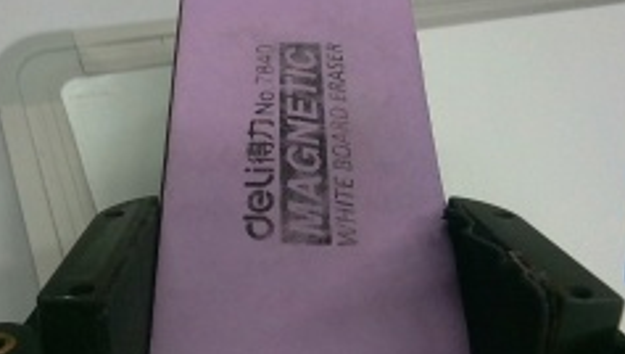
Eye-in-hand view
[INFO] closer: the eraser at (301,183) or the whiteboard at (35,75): eraser
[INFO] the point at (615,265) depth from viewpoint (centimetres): 17.4
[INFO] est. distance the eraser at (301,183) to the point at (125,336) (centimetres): 3.6
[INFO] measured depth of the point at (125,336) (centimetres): 7.1
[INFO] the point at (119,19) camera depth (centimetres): 18.6
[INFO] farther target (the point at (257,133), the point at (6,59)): point at (6,59)
